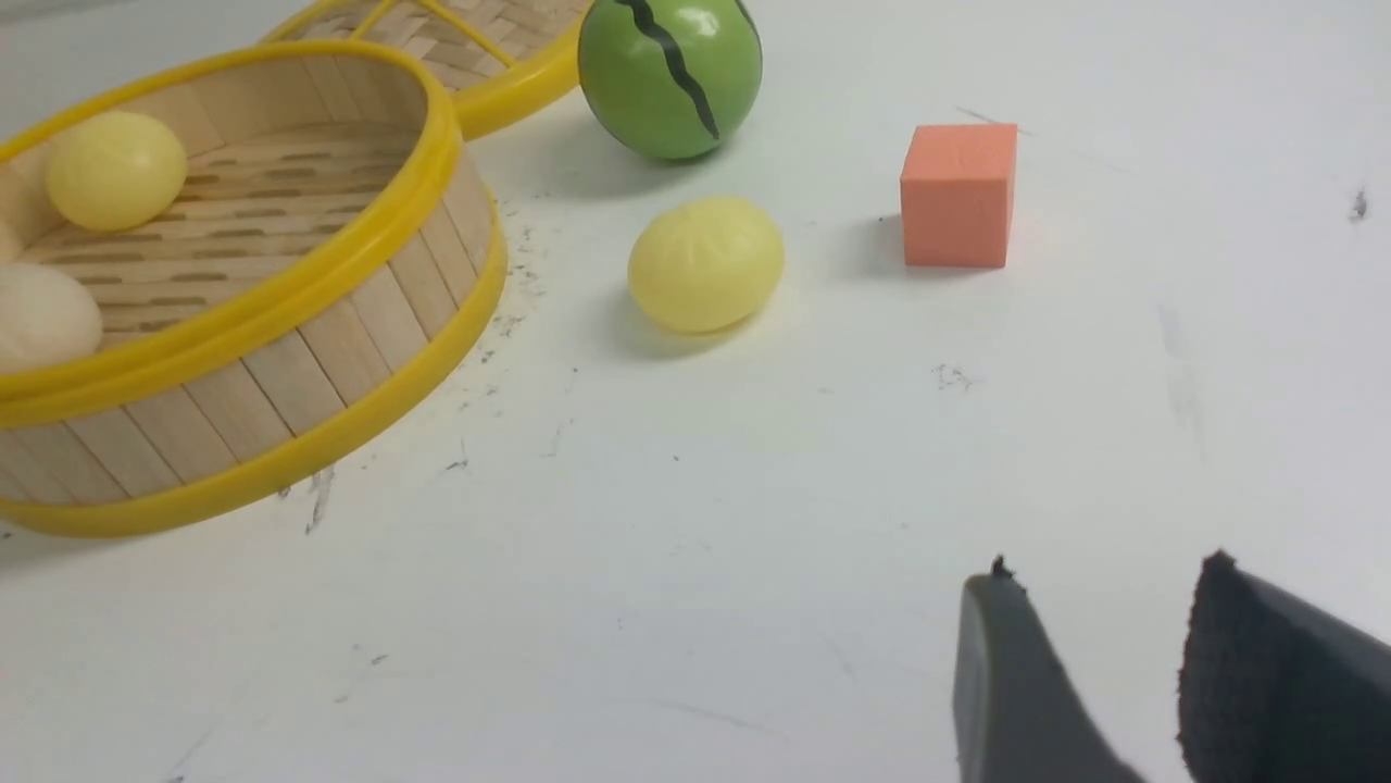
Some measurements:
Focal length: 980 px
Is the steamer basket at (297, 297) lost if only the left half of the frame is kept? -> No
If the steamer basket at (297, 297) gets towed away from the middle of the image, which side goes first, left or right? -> Left
